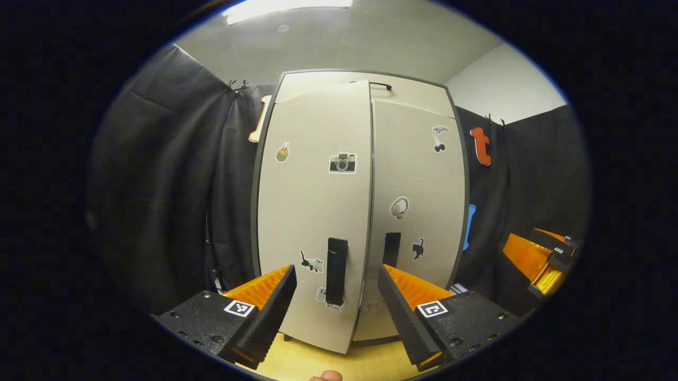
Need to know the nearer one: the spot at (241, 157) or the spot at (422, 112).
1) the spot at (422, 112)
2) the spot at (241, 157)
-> 1
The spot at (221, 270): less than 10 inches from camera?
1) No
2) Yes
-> 1
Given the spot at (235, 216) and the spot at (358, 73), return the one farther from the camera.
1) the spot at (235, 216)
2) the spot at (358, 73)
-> 1
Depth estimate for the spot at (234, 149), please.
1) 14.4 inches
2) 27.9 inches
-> 2
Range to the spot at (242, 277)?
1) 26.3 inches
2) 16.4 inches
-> 1
